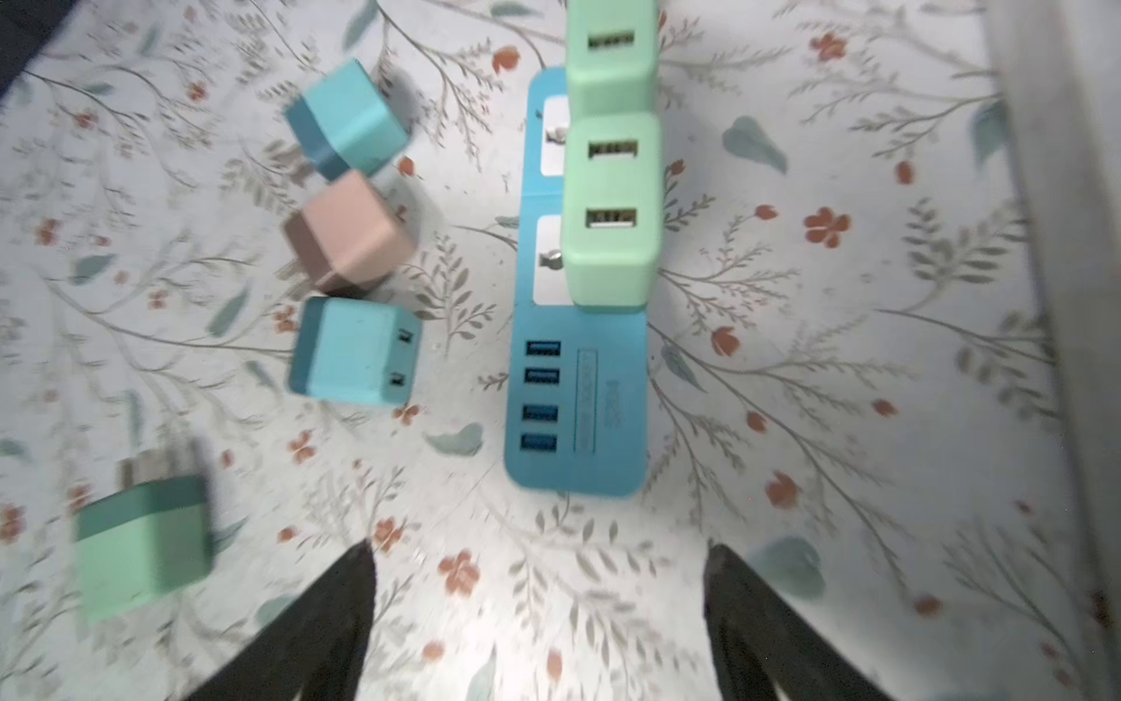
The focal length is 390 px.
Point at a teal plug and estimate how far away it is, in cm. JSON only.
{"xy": [613, 217], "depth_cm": 10.1}
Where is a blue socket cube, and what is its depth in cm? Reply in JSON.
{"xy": [359, 339], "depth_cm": 16.2}
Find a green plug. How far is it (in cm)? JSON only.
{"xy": [142, 536], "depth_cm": 16.5}
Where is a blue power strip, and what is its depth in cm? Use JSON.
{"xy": [578, 354], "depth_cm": 13.9}
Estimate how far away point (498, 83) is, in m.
0.205
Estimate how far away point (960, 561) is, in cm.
13.2
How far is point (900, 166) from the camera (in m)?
0.159
